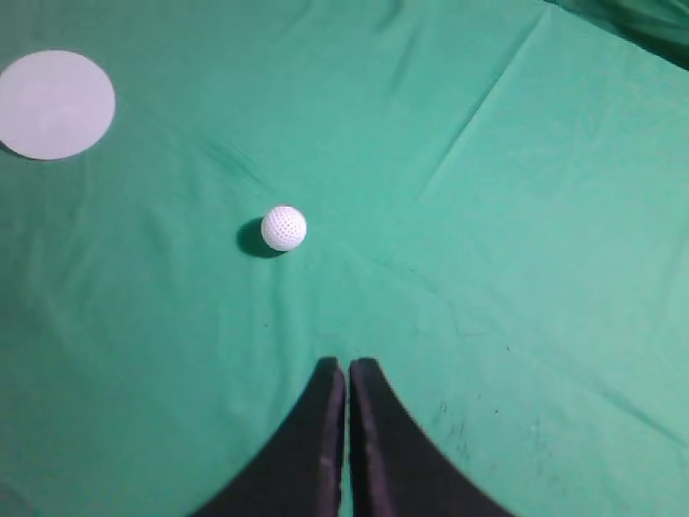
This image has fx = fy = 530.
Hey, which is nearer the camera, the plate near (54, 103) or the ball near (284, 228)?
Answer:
That's the ball.
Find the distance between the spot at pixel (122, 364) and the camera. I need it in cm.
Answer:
45.4 centimeters, roughly.
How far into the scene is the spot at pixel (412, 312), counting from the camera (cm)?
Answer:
I'd say 47.1 centimeters.
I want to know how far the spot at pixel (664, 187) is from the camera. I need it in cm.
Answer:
Estimated at 51.5 centimeters.
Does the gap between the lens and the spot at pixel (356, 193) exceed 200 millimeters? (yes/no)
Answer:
yes
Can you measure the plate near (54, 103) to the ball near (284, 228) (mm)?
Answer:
Estimated: 287 millimeters.
